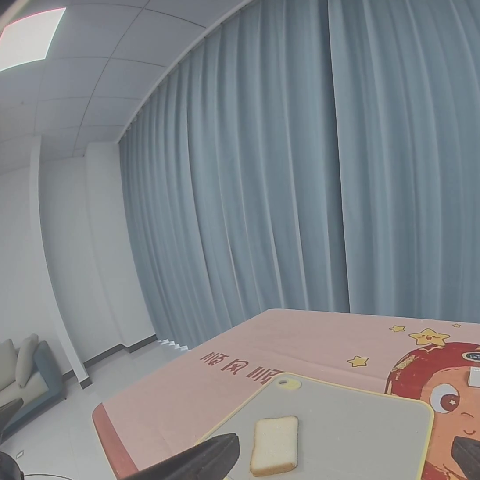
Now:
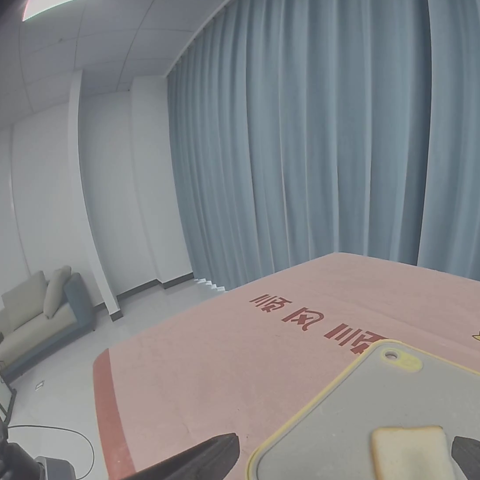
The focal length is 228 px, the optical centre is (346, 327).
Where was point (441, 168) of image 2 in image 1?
[355, 220]
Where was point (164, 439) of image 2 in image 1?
[149, 446]
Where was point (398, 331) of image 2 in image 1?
[294, 366]
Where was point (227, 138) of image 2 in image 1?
[176, 206]
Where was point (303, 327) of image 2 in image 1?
[234, 373]
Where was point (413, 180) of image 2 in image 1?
[334, 233]
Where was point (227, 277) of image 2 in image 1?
[188, 336]
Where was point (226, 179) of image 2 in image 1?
[178, 245]
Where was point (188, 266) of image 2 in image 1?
[150, 328]
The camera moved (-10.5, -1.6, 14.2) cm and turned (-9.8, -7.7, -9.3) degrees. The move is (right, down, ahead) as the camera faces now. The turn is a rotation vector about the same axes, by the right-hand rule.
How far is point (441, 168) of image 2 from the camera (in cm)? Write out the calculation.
Same point in image 1: (355, 220)
Lens distortion: too large to triangulate
Estimated depth ≈ 72.2 cm
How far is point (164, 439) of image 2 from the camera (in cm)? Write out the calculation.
Same point in image 1: (149, 446)
Lens distortion: too large to triangulate
Estimated depth ≈ 14.5 cm
